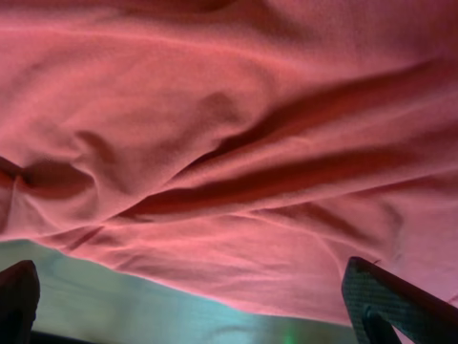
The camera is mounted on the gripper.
Prompt: In this wrist-cam shot, is the cloth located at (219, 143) on the left or the right side of the fingers?
Response: right

Prompt: The cloth: still ahead of the fingertips after they advance 8 in in the direction they face? (Y/N)
Response: N

